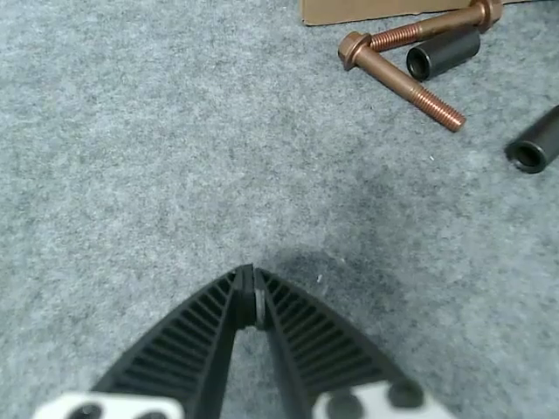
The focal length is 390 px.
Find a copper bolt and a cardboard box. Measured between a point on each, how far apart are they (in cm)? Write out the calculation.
Copper bolt: pixel (354, 51), depth ≈ 20.5 cm
Cardboard box: pixel (319, 12), depth ≈ 22.5 cm
Gap across the image ≈ 3.4 cm
Depth gap = 22.5 - 20.5 = 2.0 cm
Total distance = √(gap across the image² + depth gap²) = √(3.4² + 2.0²) = 3.9 cm
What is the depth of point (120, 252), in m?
0.17
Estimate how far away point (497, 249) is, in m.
0.17
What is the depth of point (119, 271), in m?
0.17
